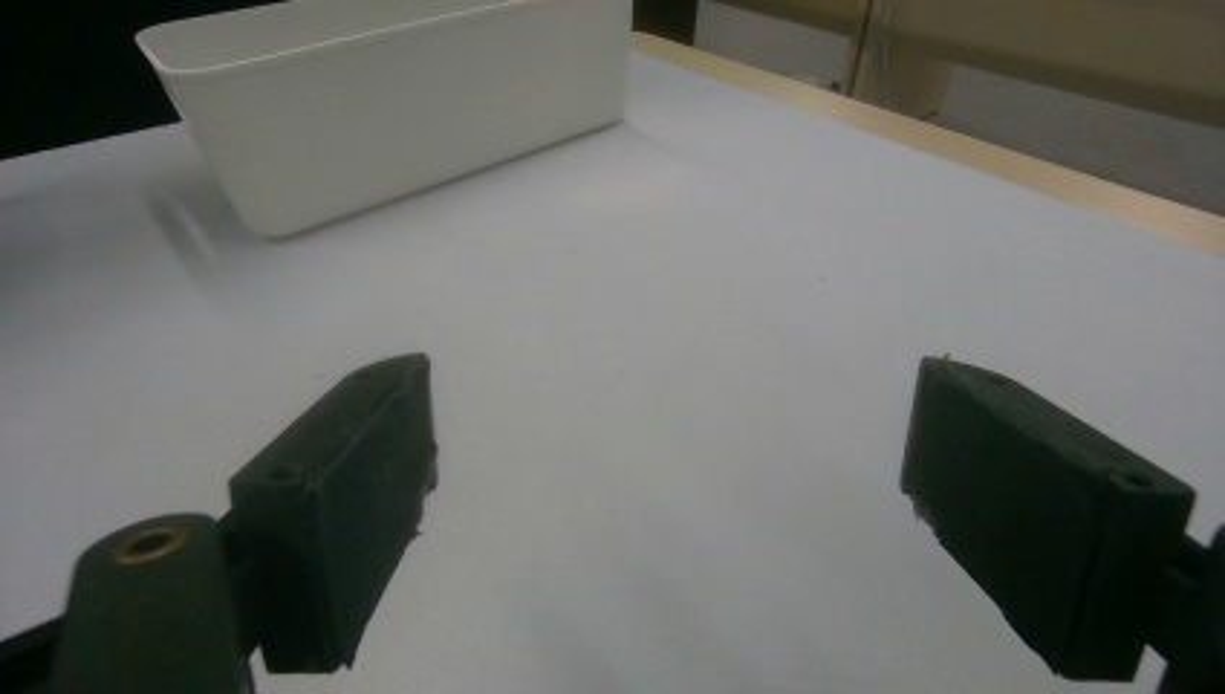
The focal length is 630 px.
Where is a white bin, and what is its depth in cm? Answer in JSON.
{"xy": [351, 99], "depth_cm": 32.6}
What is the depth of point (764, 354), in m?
0.274
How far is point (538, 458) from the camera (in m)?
0.235
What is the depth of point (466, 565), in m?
0.204
